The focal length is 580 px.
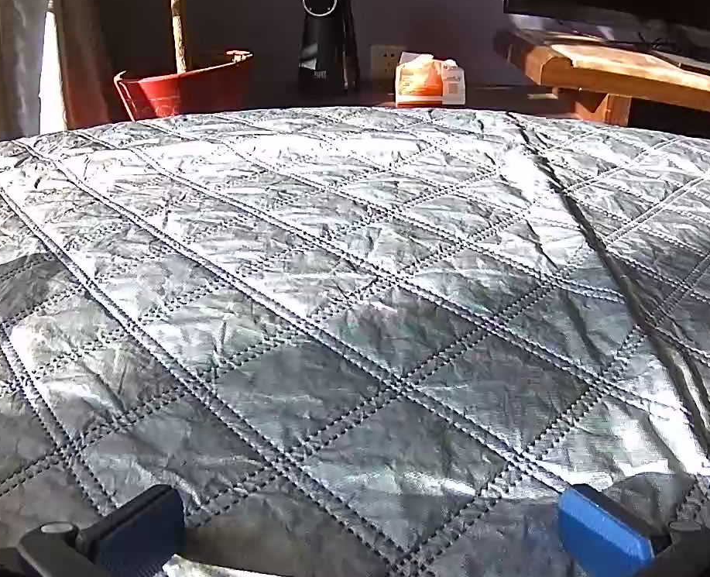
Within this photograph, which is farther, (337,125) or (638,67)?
(638,67)

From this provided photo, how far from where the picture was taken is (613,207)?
1.067 ft

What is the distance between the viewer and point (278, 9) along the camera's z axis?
1.142 m

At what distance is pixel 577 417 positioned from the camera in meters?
0.177

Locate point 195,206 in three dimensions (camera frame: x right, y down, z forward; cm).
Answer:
(-9.4, -5.0, 32.9)

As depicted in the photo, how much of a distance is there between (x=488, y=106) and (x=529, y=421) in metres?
1.001

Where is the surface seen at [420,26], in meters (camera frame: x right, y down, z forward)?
(0.143, -0.597, 1.207)

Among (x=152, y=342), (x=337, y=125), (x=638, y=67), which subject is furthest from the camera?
(x=638, y=67)

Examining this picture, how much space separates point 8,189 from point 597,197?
0.423m

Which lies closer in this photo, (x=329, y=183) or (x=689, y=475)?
(x=689, y=475)

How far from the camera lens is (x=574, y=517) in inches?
4.94

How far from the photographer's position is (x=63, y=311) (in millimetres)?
239

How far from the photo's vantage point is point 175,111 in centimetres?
91.4

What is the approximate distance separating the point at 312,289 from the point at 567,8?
976 millimetres

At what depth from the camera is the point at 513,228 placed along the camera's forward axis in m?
0.295

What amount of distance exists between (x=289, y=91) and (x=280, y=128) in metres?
0.717

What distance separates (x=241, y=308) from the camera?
23.6 cm

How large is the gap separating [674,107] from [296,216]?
0.936 m

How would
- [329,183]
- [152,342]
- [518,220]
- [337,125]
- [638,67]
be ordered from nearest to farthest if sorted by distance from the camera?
[152,342] < [518,220] < [329,183] < [337,125] < [638,67]

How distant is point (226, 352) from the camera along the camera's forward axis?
0.212m

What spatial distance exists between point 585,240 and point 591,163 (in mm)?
137

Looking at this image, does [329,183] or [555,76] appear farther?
[555,76]

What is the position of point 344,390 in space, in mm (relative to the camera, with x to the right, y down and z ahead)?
(-3, 34, 192)
